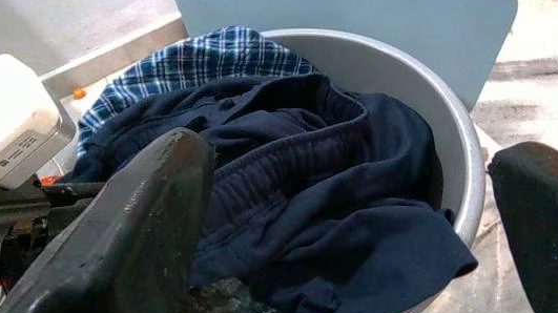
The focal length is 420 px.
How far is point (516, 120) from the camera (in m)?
1.10
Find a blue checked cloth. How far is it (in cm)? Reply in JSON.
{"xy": [189, 63], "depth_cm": 44.4}
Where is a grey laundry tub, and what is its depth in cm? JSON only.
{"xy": [442, 120], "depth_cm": 38.7}
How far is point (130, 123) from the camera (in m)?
0.36
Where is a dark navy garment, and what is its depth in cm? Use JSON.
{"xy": [327, 194], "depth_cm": 32.1}
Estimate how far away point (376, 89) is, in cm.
46.1
